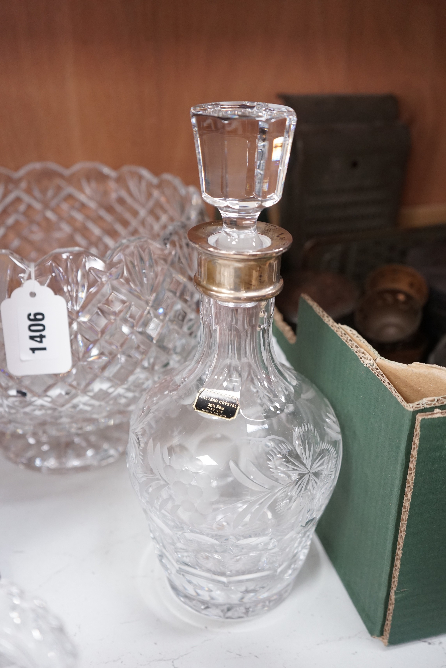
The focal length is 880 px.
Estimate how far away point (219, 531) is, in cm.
41.6
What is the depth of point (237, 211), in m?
0.387
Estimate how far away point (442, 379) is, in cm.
39.5
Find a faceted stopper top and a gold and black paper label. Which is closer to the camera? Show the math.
Faceted stopper top: at (241, 165), depth: about 37.5 cm
Gold and black paper label: at (217, 403), depth: about 41.9 cm
Compare the depths: 37.5 < 41.9
Closer: faceted stopper top
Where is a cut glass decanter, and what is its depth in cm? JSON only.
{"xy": [236, 395], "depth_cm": 42.4}
